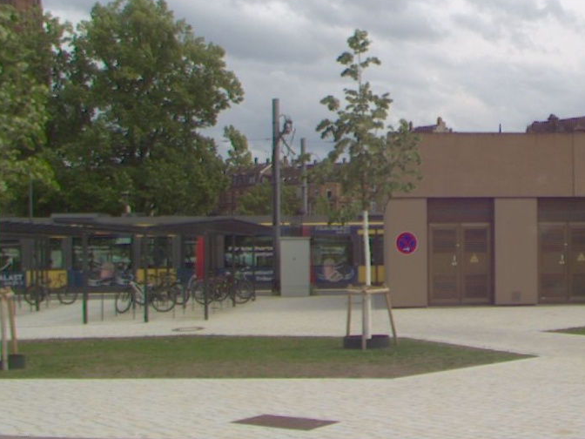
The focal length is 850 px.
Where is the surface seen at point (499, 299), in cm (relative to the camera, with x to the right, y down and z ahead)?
(554, 206, 2249)

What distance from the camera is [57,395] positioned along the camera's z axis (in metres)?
10.1

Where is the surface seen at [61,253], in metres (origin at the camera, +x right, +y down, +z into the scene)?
(-8.95, 1.35, 36.77)

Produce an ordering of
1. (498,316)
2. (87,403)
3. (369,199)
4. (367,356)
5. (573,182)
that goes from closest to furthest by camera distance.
(87,403), (367,356), (369,199), (498,316), (573,182)

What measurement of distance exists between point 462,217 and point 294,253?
9.73 metres

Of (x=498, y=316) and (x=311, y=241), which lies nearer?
(x=498, y=316)

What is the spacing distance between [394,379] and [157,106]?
2262 inches

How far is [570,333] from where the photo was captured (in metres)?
17.1

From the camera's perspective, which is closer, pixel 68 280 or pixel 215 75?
pixel 68 280

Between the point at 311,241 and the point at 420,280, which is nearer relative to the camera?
the point at 420,280

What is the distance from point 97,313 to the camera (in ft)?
85.3

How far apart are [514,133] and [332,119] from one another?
7.82 metres

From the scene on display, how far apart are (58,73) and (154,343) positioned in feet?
199

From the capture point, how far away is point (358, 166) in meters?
16.2

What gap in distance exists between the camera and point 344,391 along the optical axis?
993 cm

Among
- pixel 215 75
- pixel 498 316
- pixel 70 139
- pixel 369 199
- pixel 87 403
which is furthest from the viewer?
pixel 70 139

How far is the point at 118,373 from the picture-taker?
12.8 meters

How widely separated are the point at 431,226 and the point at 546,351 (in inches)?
381

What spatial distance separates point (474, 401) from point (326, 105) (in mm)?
8484

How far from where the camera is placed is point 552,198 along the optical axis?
74.3 feet

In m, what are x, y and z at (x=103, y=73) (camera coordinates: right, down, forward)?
(-14.66, -11.16, 73.66)

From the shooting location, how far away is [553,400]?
8.61 meters

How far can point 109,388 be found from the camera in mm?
10659
